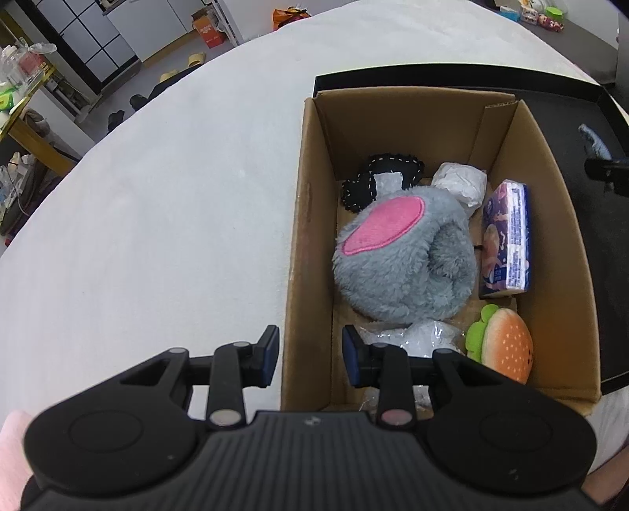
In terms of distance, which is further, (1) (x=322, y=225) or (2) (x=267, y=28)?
(2) (x=267, y=28)

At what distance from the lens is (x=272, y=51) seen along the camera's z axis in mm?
425

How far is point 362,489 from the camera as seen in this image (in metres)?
0.039

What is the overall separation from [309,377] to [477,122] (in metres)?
0.198

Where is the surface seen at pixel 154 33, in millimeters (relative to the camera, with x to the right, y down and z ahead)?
(-1305, -1904, 1623)

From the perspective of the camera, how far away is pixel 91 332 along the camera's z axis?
294mm

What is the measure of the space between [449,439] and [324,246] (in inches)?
5.46

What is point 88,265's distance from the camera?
0.345 metres

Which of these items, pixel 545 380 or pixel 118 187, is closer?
pixel 545 380

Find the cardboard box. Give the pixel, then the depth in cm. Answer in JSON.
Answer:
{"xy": [311, 220], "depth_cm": 15.1}

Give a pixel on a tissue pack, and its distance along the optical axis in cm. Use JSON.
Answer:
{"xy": [507, 240], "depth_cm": 14.5}

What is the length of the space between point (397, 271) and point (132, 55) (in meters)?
3.298

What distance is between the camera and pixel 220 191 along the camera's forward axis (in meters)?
0.310

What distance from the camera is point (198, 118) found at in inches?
15.46

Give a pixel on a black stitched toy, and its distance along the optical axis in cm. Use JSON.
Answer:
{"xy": [377, 177], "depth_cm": 21.0}

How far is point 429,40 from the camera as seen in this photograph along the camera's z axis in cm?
33.2

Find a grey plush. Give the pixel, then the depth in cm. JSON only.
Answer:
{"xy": [401, 256], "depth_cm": 13.7}

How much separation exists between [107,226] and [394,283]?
0.414 m

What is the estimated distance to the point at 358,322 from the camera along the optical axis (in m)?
0.193

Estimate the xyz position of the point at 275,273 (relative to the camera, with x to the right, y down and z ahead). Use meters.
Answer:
(-0.029, 0.011, 0.250)

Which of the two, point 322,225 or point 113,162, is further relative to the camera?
point 113,162
